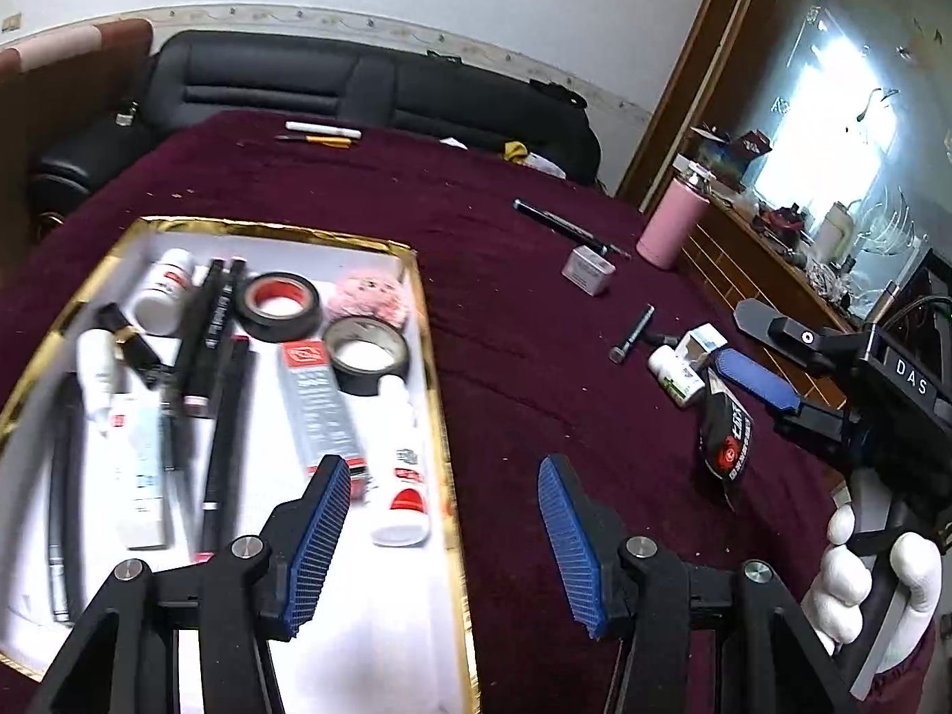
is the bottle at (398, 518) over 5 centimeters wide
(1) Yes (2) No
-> (2) No
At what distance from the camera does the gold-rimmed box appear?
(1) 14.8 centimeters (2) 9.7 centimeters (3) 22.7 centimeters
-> (1) 14.8 centimeters
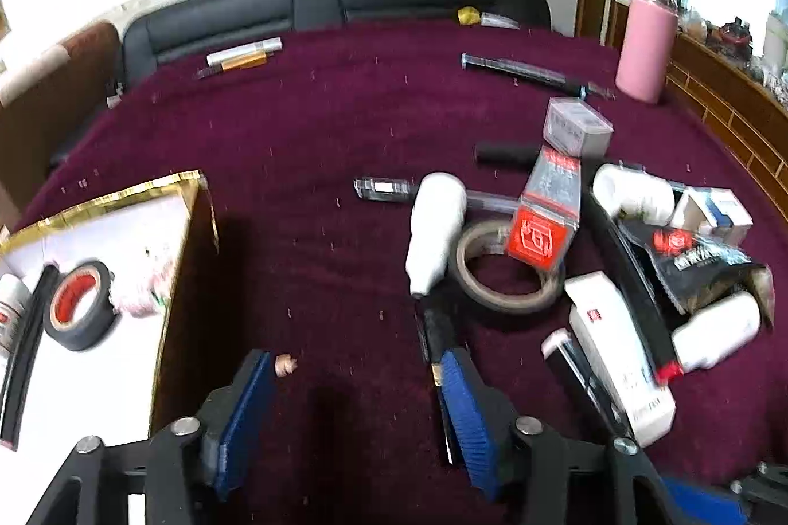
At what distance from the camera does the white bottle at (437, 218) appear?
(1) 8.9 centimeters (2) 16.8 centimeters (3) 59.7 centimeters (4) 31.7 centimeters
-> (2) 16.8 centimeters
